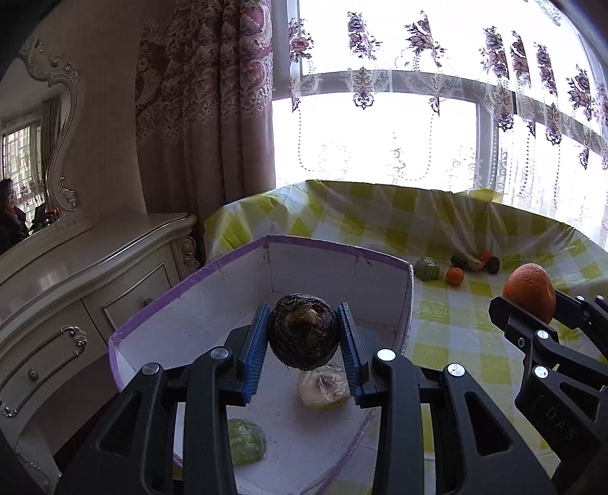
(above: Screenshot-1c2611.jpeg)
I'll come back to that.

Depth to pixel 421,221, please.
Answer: 0.526 m
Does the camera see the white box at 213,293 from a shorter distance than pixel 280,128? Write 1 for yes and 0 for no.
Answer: 1
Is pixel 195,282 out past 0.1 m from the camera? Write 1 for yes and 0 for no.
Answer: 1
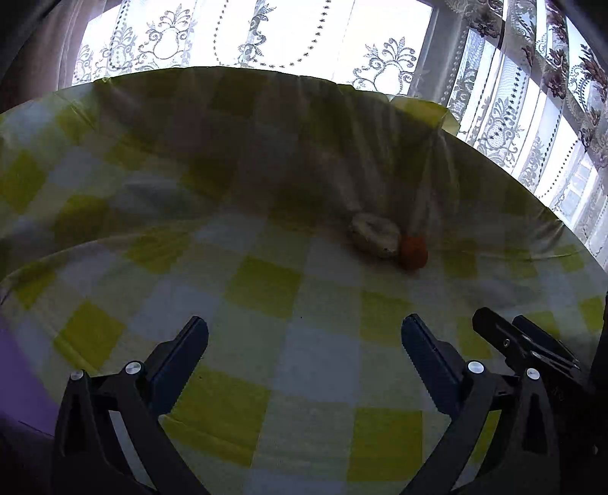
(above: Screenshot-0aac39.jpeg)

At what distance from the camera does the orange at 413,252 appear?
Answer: 0.244 m
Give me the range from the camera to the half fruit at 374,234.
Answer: 0.243 m
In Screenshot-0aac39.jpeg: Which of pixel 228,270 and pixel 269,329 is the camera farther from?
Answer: pixel 228,270
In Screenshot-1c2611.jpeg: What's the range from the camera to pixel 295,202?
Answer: 0.494 m
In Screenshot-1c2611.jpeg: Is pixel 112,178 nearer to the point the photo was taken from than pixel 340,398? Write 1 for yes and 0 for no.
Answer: 0
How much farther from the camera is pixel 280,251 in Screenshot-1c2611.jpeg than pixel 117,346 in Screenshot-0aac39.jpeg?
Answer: 0.280 m
